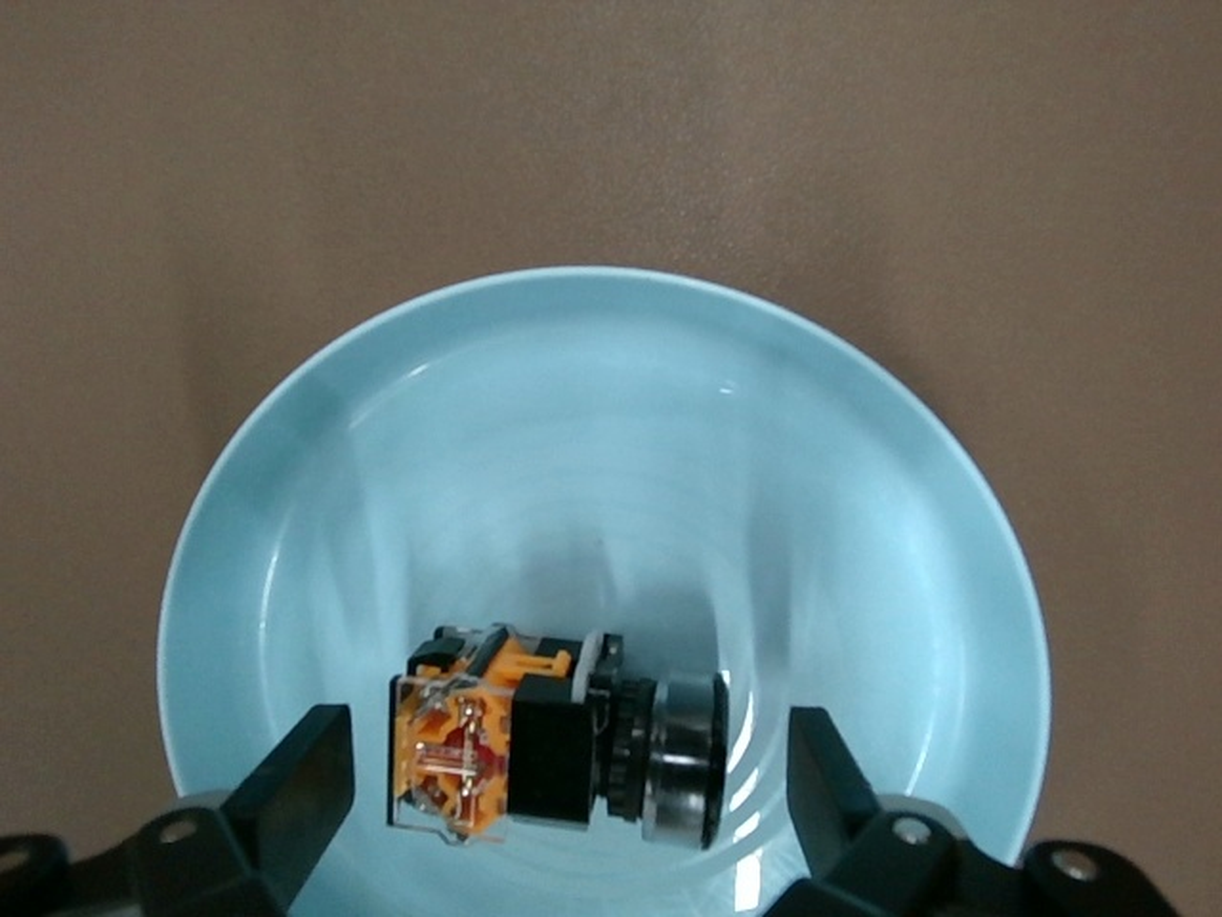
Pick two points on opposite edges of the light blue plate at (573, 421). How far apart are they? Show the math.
Actual size ≈ 18.3 cm
Edges: (165, 592), (1033, 592)
Size in the image = 1033 - 165 = 868 px
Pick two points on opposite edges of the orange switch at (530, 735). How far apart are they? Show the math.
Actual size ≈ 6.7 cm
Edges: (392, 733), (724, 738)
Size in the image = √((724 - 392)² + (738 - 733)²) = 332 px
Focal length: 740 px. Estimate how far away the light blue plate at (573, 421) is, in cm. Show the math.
Depth = focal length × actual size / size in the image = 740 × 18.3 / 868 = 15.6 cm
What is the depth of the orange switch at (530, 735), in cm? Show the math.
Depth = focal length × actual size / size in the image = 740 × 6.7 / 332 = 14.9 cm
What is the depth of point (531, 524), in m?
0.171
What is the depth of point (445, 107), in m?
0.162
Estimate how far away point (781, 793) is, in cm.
17.6
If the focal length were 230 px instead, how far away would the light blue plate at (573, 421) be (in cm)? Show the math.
Depth = focal length × actual size / size in the image = 230 × 18.3 / 868 = 4.8 cm
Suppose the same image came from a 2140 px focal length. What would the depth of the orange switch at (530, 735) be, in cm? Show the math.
Depth = focal length × actual size / size in the image = 2140 × 6.7 / 332 = 43.2 cm
